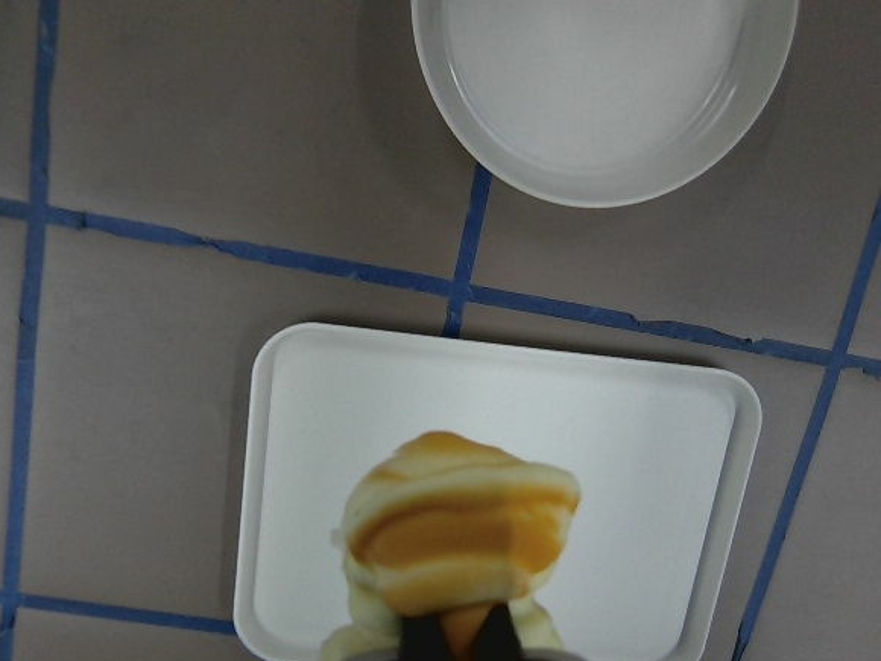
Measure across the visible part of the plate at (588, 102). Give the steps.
Actual size ≈ 17.6 cm
Opposite edges: (436, 104), (764, 104)
Apparent size = 764 − 436 = 328 px
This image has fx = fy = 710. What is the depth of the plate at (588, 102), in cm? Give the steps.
Distance = focal length × actual size / apparent size = 710 × 17.6 / 328 = 38.1 cm
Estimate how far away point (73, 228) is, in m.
0.39
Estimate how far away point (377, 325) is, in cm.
41.1
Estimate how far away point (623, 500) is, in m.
0.44
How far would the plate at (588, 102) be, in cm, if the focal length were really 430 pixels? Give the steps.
Distance = focal length × actual size / apparent size = 430 × 17.6 / 328 = 23.1 cm
